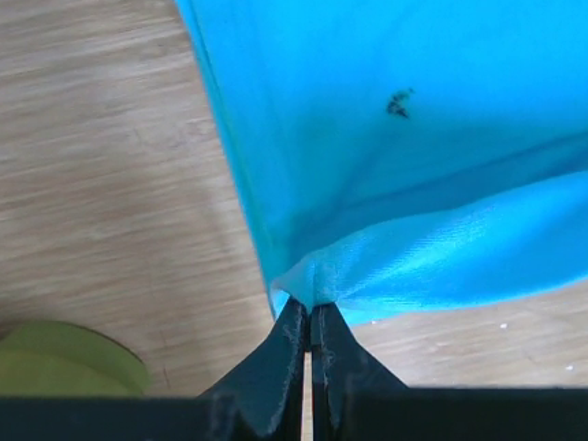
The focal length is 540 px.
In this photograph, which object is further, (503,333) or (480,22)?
(503,333)

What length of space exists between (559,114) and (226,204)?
147 mm

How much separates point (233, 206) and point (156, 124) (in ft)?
0.153

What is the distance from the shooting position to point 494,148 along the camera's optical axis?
0.743 ft

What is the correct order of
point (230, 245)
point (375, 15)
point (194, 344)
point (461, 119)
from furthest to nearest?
1. point (194, 344)
2. point (230, 245)
3. point (461, 119)
4. point (375, 15)

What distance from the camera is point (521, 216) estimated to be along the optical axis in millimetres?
217

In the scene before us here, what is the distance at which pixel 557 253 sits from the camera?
0.230 meters

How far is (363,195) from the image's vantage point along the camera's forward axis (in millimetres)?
234

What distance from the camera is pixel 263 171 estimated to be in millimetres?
226

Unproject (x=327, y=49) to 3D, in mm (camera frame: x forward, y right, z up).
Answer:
(203, 13, 64)

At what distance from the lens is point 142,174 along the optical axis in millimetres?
226

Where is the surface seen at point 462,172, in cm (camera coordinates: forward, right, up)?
(23.1, 7.4, 2.1)

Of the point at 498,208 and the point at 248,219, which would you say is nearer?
the point at 498,208

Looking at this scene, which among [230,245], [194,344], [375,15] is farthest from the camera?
[194,344]

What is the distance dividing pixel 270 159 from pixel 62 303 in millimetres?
123

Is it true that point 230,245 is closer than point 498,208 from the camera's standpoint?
No

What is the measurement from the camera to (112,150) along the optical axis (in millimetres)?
220

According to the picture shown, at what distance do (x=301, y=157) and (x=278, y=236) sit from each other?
39 millimetres

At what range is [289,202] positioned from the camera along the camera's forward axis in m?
0.234

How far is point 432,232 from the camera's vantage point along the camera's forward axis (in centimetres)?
20.9

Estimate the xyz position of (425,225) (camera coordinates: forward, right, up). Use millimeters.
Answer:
(209, 52, -2)

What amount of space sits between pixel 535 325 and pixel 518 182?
9.6 cm

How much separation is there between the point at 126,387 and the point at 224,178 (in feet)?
0.354
